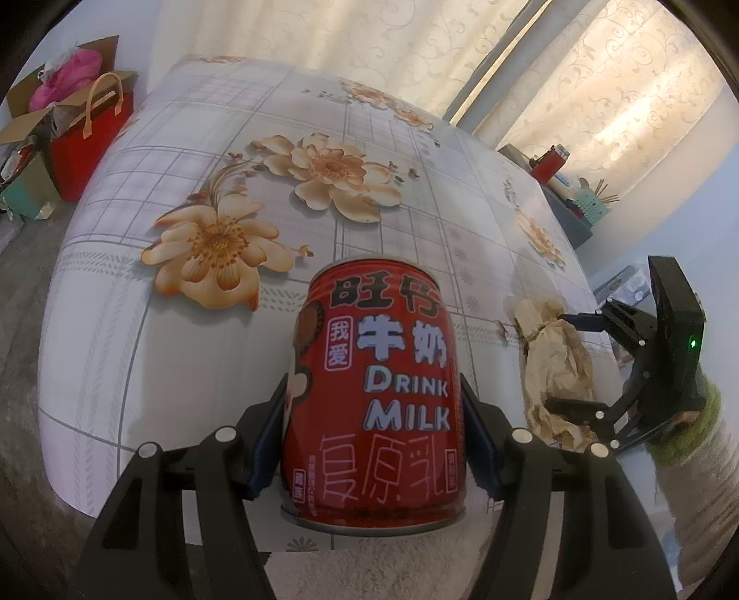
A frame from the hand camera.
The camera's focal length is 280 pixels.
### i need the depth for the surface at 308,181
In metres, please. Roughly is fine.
Approx. 0.20 m.

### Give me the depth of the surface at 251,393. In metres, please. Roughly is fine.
Approx. 0.12 m.

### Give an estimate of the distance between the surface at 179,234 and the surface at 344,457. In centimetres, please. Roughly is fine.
Approx. 15 cm.

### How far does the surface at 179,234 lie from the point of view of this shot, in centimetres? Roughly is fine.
Approx. 14 cm.

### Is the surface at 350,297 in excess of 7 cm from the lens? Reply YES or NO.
YES.

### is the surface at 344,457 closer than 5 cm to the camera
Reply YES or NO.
NO.

